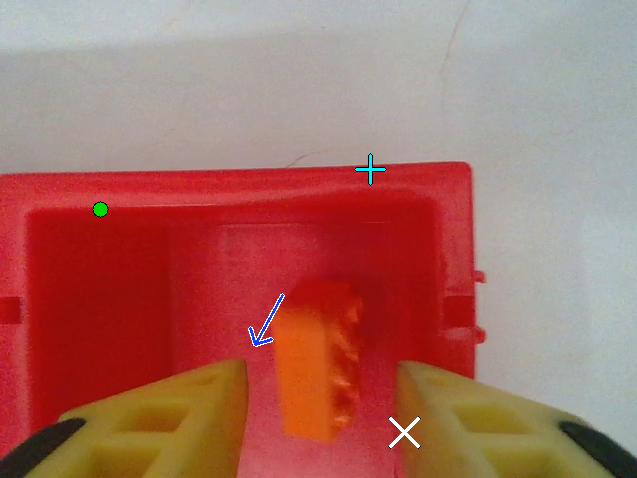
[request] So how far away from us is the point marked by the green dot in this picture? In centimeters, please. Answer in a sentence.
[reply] The point marked by the green dot has a depth from the camera of 9.7 cm.
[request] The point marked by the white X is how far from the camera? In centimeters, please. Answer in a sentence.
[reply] The point marked by the white X is at a depth of 8.5 cm.
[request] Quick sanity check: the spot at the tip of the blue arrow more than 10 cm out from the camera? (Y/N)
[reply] Y
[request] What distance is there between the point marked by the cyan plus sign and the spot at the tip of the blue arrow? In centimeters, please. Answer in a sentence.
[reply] The spot at the tip of the blue arrow lies at a distance from the point marked by the cyan plus sign of about 10.6 cm.
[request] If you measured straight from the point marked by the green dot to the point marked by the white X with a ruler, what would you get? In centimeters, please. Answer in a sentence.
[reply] distance from the point marked by the green dot to the point marked by the white X is roughly 8.9 cm
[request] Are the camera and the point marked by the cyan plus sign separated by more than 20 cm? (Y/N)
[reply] N
